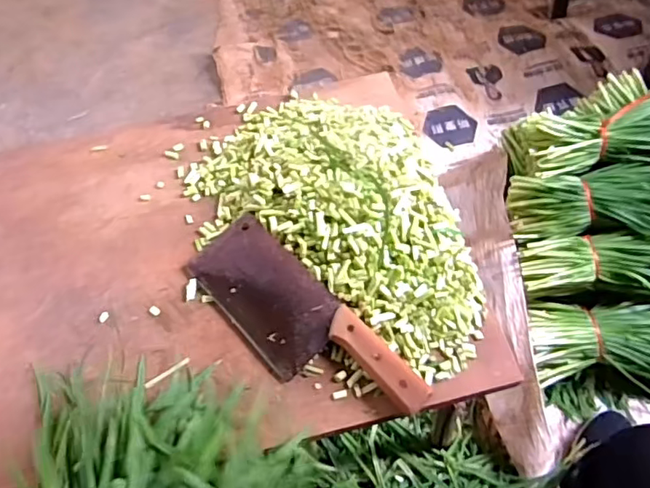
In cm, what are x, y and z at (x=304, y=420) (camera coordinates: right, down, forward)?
(-1.9, 16.7, 52.4)

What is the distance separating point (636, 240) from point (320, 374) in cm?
61.7

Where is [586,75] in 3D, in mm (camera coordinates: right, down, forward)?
(676, -436, 1405)

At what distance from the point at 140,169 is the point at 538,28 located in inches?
52.45

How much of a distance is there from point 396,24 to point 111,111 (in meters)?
0.832

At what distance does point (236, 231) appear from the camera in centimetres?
63.8

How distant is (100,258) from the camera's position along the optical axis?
655 millimetres

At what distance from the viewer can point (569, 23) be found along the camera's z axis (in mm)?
1605

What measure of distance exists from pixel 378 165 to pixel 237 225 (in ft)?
0.584

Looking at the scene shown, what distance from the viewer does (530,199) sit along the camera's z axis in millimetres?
893

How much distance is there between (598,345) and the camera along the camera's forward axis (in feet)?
2.812

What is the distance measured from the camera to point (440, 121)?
133.9 centimetres

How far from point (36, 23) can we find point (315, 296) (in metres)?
1.581

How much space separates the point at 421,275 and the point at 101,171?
0.439 metres

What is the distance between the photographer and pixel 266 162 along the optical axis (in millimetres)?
675

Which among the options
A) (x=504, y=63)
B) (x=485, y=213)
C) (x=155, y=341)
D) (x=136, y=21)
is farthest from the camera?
(x=136, y=21)

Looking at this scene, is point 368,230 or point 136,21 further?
point 136,21

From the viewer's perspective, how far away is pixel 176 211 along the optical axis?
68.1 centimetres

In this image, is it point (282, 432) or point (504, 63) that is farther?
point (504, 63)

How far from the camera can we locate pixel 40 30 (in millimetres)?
1676

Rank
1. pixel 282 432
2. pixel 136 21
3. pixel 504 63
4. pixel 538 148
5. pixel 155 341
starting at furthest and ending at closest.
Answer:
pixel 136 21 → pixel 504 63 → pixel 538 148 → pixel 155 341 → pixel 282 432

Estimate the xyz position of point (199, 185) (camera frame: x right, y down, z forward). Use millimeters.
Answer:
(-157, -73, 700)

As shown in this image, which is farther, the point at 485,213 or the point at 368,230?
the point at 485,213
